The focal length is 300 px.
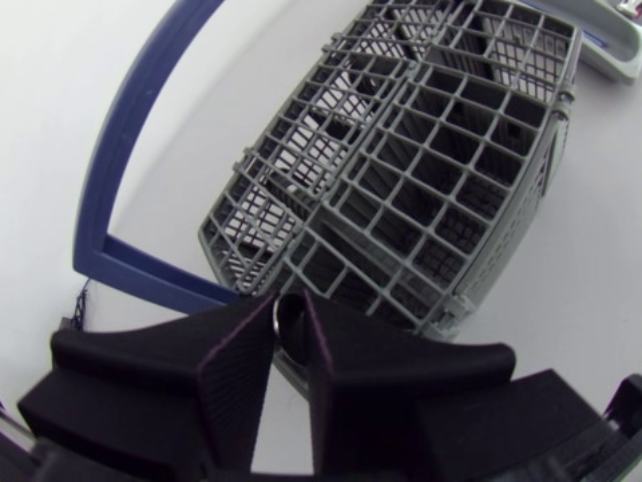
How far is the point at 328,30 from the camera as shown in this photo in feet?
1.264

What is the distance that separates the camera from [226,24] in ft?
1.541

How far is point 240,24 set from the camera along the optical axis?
483mm

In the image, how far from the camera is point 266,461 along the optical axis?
23.7 centimetres

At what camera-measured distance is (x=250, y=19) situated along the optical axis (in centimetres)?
48.5

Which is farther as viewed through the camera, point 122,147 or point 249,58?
point 249,58

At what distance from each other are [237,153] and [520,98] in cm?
37.6

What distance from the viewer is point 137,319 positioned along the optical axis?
17.55 inches

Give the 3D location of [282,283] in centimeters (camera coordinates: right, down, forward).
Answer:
(-1.8, 2.0, 14.0)

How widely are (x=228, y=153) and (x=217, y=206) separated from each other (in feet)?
0.899

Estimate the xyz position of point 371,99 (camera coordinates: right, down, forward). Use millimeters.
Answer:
(26, -69, 137)

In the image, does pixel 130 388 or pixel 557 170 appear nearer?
pixel 130 388

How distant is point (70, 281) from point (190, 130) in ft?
1.896

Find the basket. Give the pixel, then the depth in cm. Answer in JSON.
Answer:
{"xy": [425, 147], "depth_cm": 11.6}

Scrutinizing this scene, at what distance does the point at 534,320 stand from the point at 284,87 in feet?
1.342

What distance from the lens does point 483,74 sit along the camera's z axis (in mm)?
115

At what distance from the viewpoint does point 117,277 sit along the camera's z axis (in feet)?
0.276

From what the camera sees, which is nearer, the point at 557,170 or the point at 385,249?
the point at 385,249
